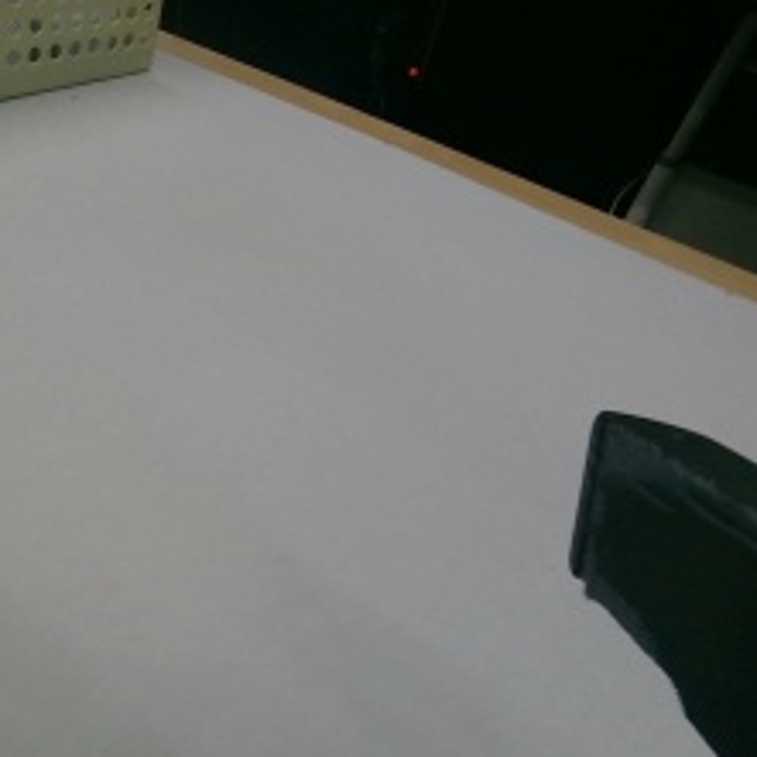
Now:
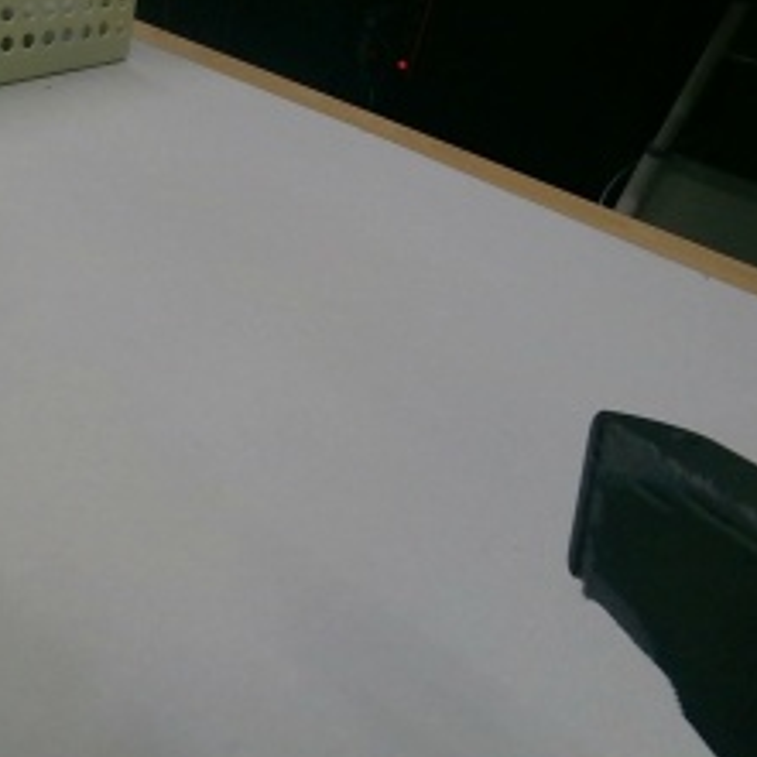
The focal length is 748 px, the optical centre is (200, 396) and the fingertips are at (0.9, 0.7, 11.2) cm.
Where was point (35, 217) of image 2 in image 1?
[65, 229]
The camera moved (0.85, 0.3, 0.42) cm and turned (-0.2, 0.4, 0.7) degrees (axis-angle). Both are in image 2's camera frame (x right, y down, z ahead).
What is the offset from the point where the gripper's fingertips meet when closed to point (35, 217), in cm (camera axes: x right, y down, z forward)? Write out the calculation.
Same point in image 1: (65, 229)
Lens distortion: small
Without the rotation = (65, 229) rotated by (0.2, -0.4, -0.7) degrees = (57, 228)
Shift in x = 57 - 35 = 22 px
Pixels from centre = 57 - 200 = -143 px
Depth = (focal length * move right - pixels from centre * move ahead) / shift = (748 * 0.85 - (-143) * 0.42) / 22 = (635.8 - (-60.06)) / 22 = 695.86 / 22 = 31.6 cm
Right of the camera = (x - centre x) * depth / focal length = (35 - 200) * 31.6 / 748 = -7.0 cm
Down from the camera = (y - centre y) * depth / focal length = (217 - 396) * 31.6 / 748 = -7.6 cm
From the fingertips = (right, down, depth) - fingertips = (-7.0, -7.6, 31.6) - (0.9, 0.7, 11.2) = (-7.9, -8.3, 20.4) cm
If I closed now, would that point be between the fingertips? no
